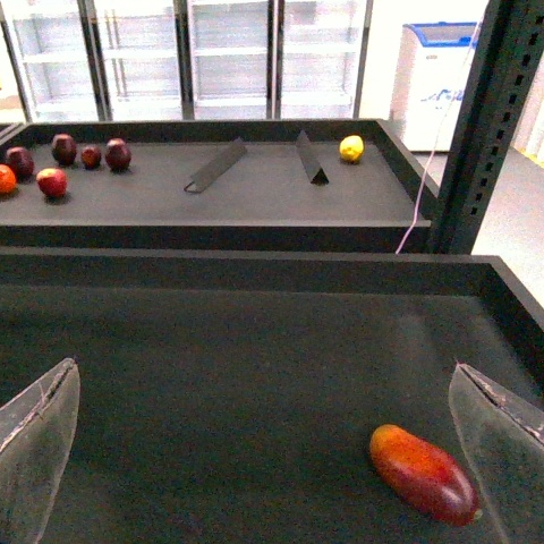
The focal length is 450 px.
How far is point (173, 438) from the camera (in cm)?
56.6
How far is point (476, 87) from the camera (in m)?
0.673
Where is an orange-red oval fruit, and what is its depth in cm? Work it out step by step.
Position in the image: (422, 472)
Edges: (405, 502), (441, 449)
Size in pixels = sqrt((441 - 405)^2 + (502 - 449)^2) = 64 px
Physical size ≈ 6.8 cm
Depth = focal length * physical size / size in pixels = 450 * 6.8 / 64 = 47.8 cm
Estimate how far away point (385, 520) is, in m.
0.464
